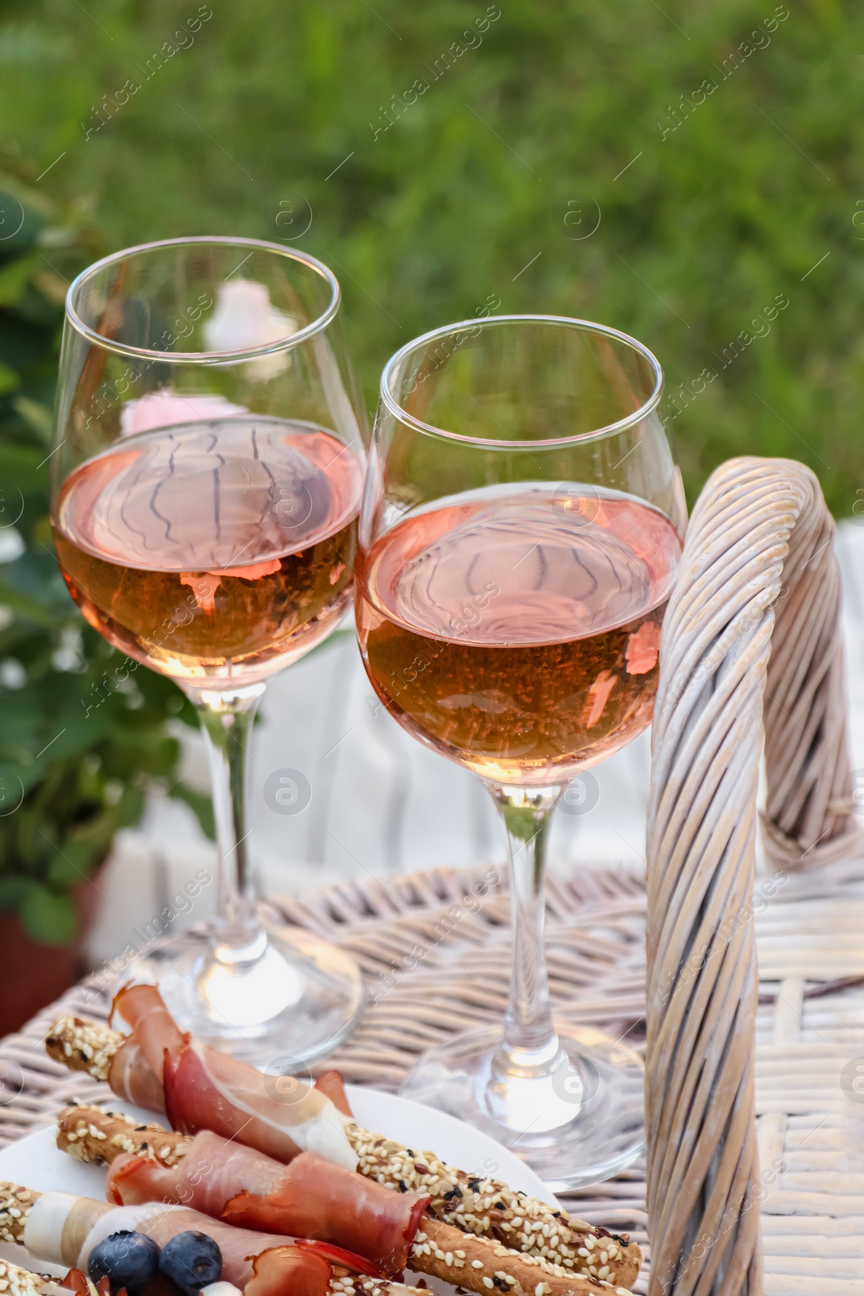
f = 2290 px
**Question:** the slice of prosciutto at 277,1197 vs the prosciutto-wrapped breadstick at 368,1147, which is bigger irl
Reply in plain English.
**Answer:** The prosciutto-wrapped breadstick is the larger one.

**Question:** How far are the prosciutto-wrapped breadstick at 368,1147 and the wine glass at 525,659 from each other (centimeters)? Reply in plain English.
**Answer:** 12.0 cm

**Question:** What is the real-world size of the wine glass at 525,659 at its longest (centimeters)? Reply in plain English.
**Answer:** Around 20.6 cm long.

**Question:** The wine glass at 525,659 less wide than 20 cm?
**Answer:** Yes.

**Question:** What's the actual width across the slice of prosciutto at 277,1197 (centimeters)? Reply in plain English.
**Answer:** I'd estimate 1.9 cm.

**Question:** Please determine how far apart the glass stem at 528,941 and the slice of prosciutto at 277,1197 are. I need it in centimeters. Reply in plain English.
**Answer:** The distance is about 10.8 cm.

